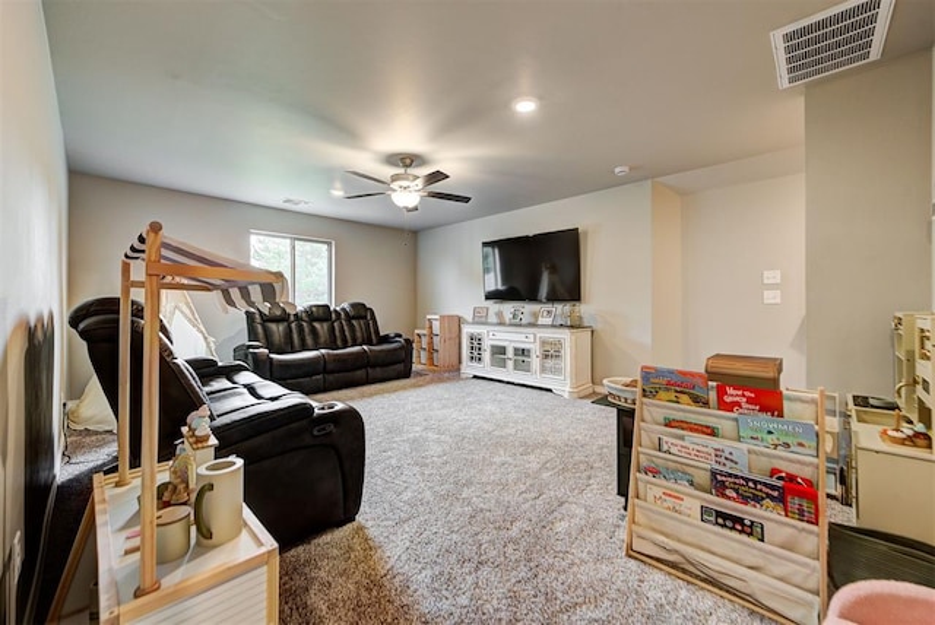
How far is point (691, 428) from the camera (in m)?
1.577
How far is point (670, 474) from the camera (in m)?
1.635
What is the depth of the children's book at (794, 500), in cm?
135.7
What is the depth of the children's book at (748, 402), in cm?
145.6
